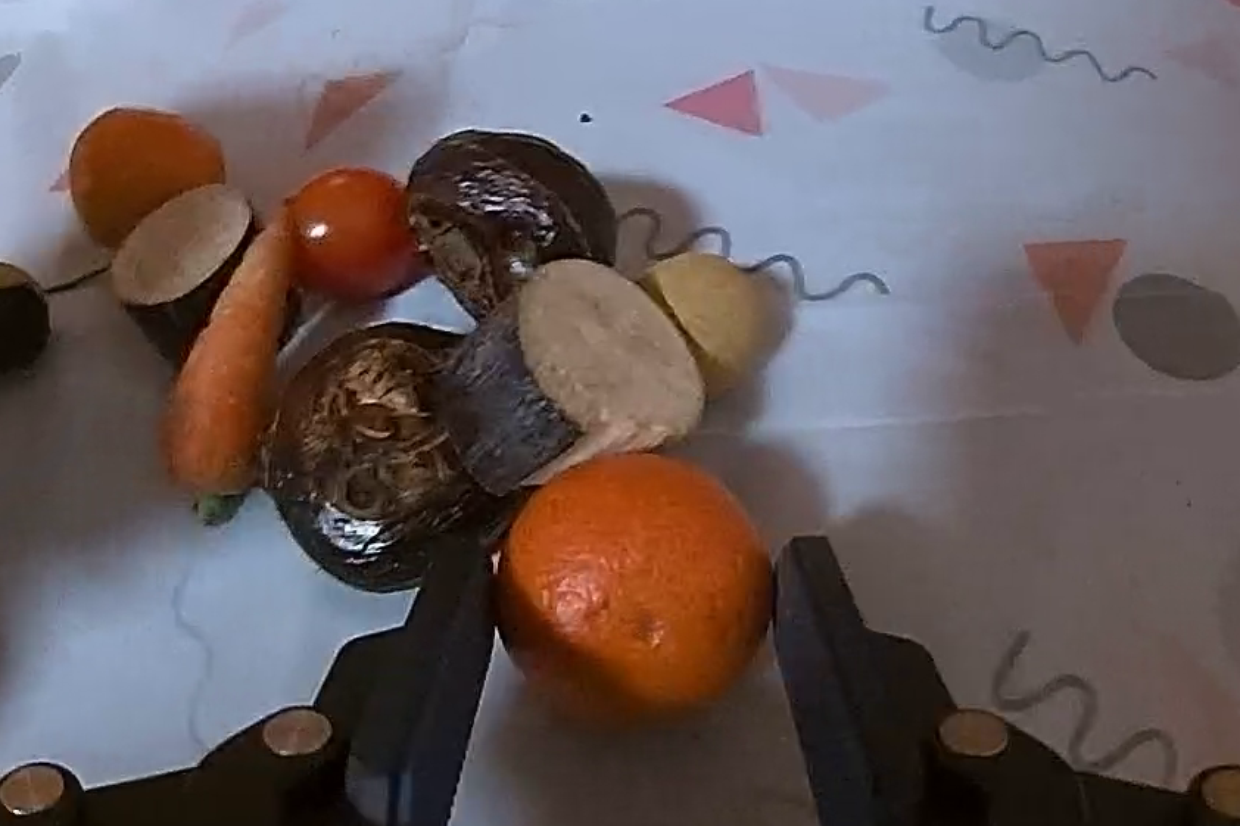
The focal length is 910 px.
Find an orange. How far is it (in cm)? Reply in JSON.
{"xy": [631, 582], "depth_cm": 10.7}
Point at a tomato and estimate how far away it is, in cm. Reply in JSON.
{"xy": [352, 230], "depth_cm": 17.4}
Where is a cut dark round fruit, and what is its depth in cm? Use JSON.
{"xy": [499, 211], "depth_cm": 15.8}
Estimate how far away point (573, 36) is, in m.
0.245
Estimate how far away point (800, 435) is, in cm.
15.7
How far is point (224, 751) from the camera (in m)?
0.070
